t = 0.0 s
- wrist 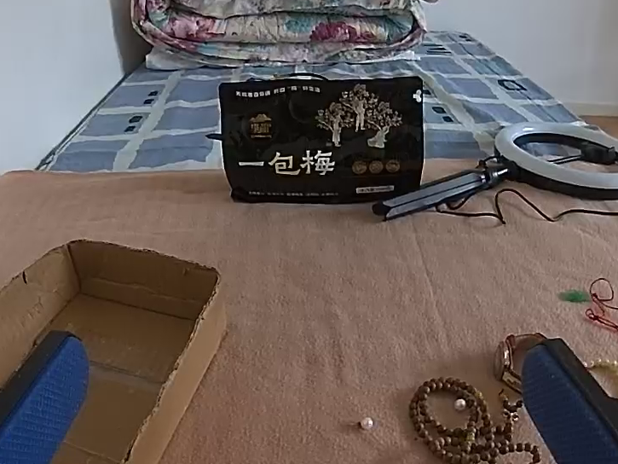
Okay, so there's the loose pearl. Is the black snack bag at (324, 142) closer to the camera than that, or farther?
Farther

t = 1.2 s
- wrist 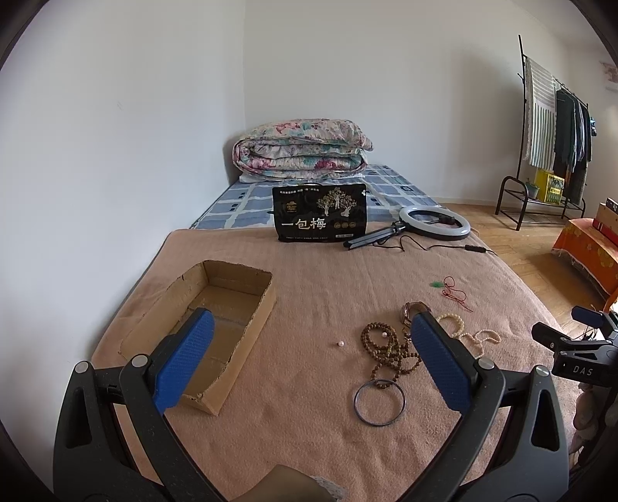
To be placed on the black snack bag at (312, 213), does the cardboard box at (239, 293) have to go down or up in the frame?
Up

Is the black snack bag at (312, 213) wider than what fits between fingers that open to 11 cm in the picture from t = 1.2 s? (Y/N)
Y

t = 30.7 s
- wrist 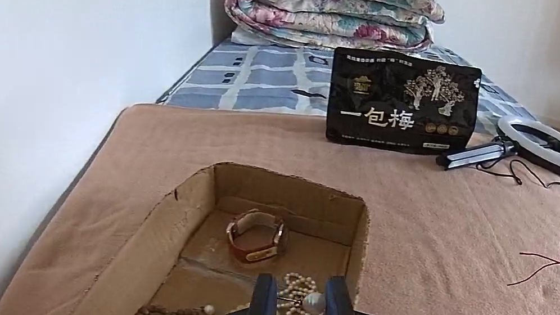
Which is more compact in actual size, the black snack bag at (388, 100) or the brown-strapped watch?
The brown-strapped watch

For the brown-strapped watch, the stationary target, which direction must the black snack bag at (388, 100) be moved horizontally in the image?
Left

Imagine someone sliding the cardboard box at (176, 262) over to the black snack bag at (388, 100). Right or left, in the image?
Right

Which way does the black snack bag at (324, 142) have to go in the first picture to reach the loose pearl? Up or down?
Down

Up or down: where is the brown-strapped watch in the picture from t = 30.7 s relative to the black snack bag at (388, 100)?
Down

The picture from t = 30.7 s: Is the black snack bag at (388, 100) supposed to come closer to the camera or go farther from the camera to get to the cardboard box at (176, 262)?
Closer

